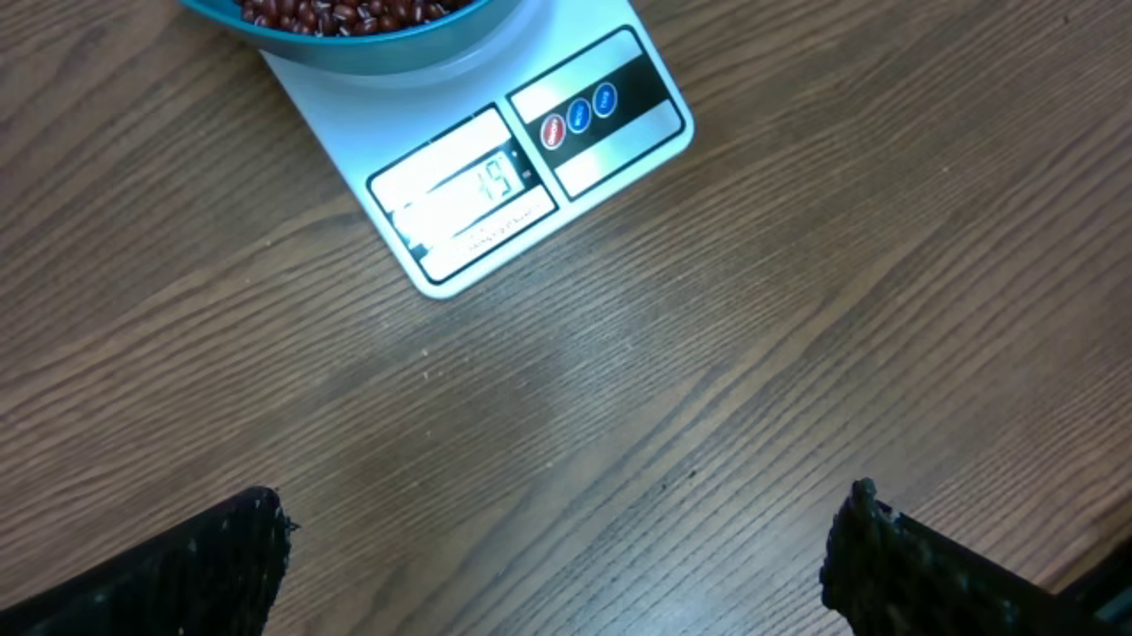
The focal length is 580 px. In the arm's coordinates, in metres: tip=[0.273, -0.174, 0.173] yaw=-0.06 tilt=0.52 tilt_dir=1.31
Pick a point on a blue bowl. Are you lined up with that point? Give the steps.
Blue bowl: at (398, 52)
Spot straight below the gripper: (522, 408)
Gap right in the picture ~ -0.048 m
Gap up in the picture ~ 0.132 m
Picture right, in the arm's axes = (cos(yaw), sin(yaw)) = (cos(-0.06), sin(-0.06)) = (0.998, -0.060)
Picture up, in the arm's axes = (-sin(yaw), cos(yaw)) = (0.060, 0.998)
Move = gap right * picture right + gap up * picture up = -0.048 * (0.998, -0.060) + 0.132 * (0.060, 0.998) = (-0.040, 0.135) m
New position = tip + move = (0.273, -0.174) + (-0.040, 0.135) = (0.233, -0.039) m
Length of the move = sqrt((-0.040)**2 + 0.135**2) = 0.141 m
Lined up (within 0.02 m)? 0.141 >= 0.02, so no
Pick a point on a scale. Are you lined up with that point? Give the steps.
Scale: at (481, 143)
Spot straight below the gripper: (522, 408)
Gap right in the picture ~ -0.020 m
Gap up in the picture ~ 0.120 m
Picture right, in the arm's axes = (cos(yaw), sin(yaw)) = (cos(-0.06), sin(-0.06)) = (0.998, -0.060)
Picture up, in the arm's axes = (-sin(yaw), cos(yaw)) = (0.060, 0.998)
Move = gap right * picture right + gap up * picture up = -0.020 * (0.998, -0.060) + 0.120 * (0.060, 0.998) = (-0.013, 0.121) m
New position = tip + move = (0.273, -0.174) + (-0.013, 0.121) = (0.260, -0.053) m
Length of the move = sqrt((-0.013)**2 + 0.121**2) = 0.122 m
Lined up (within 0.02 m)? 0.122 >= 0.02, so no
